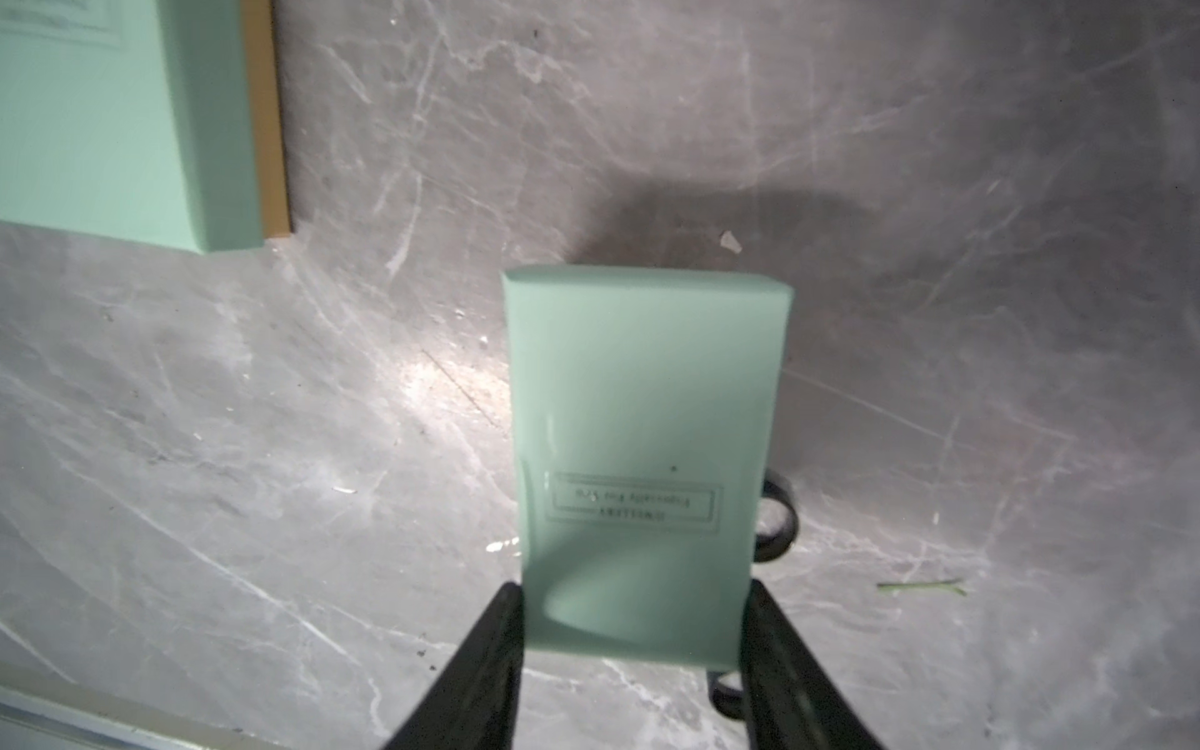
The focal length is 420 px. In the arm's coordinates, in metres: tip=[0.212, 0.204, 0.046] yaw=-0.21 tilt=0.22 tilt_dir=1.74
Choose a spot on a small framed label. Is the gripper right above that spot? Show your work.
Small framed label: pixel (672, 506)
Going straight down, the gripper lands at: (620, 607)
Error right in the image: about 0.010 m
Error up in the image: about 0.028 m
Image right, in the arm's axes = (cos(yaw), sin(yaw)) = (cos(-0.21), sin(-0.21)) = (0.978, -0.208)
Image up, in the arm's axes = (-sin(yaw), cos(yaw)) = (0.208, 0.978)
Move = error right * image right + error up * image up = 0.010 * (0.978, -0.208) + 0.028 * (0.208, 0.978) = (0.016, 0.025) m
Goal = tip + move = (0.212, 0.204) + (0.016, 0.025) = (0.228, 0.229) m
Length of the move = sqrt(0.016^2 + 0.025^2) = 0.030 m
Lined up (within 0.02 m)? 0.030 >= 0.02, so no
